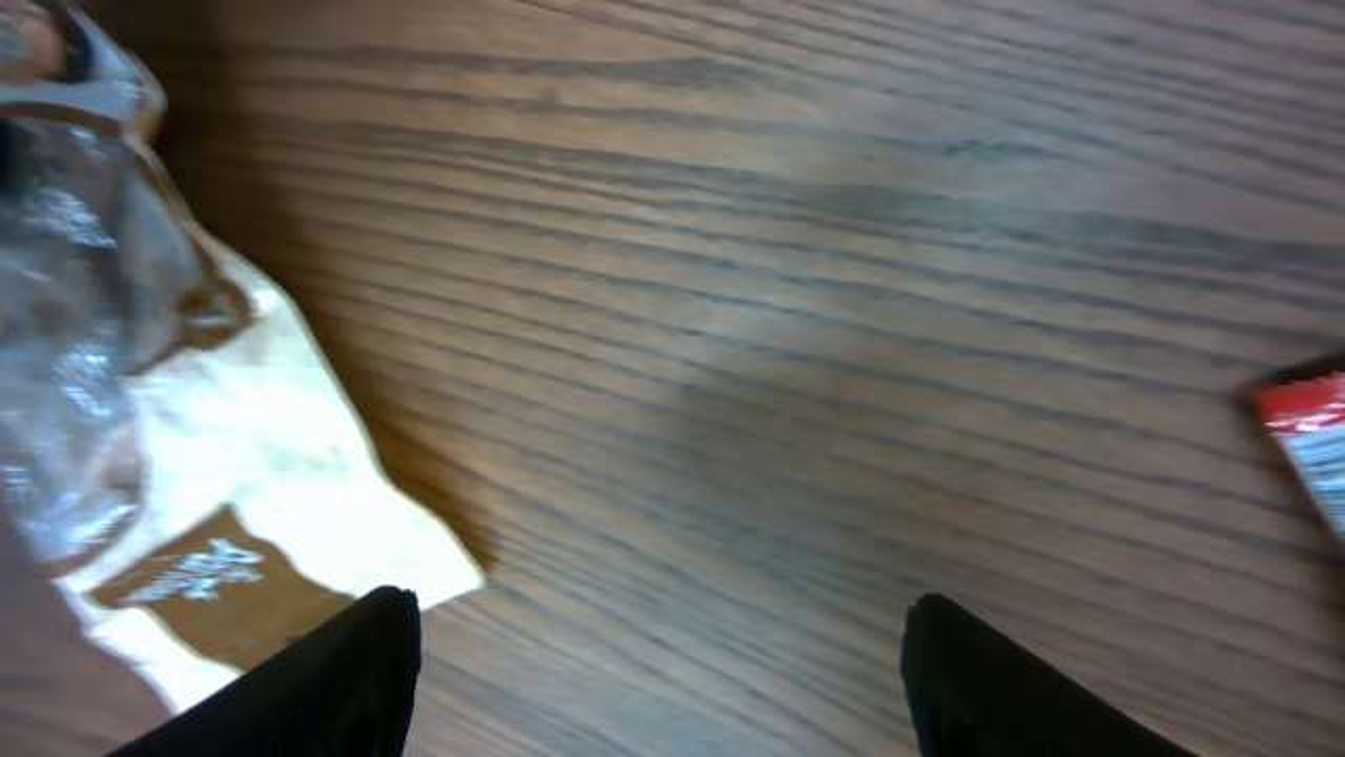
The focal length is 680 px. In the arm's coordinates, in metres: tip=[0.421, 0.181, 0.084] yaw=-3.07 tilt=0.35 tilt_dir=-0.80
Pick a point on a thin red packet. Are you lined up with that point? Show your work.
Thin red packet: at (1299, 406)
Where the gripper would land: (745, 454)
Offset right in the image ≈ 0.115 m
Offset up in the image ≈ 0.022 m
Image right, in the arm's axes = (cos(yaw), sin(yaw)) = (cos(-3.07), sin(-3.07)) = (-0.997, -0.072)
Image up, in the arm's axes = (-sin(yaw), cos(yaw)) = (0.072, -0.997)
Move = offset right × image right + offset up × image up = 0.115 × (-0.997, -0.072) + 0.022 × (0.072, -0.997) = (-0.113, -0.030) m
Target = tip + move = (0.421, 0.181) + (-0.113, -0.030) = (0.308, 0.151) m
Length of the move = √((-0.113)² + (-0.030)²) = 0.117 m
Lined up (within 0.02 m)? 0.117 ≥ 0.02, so no
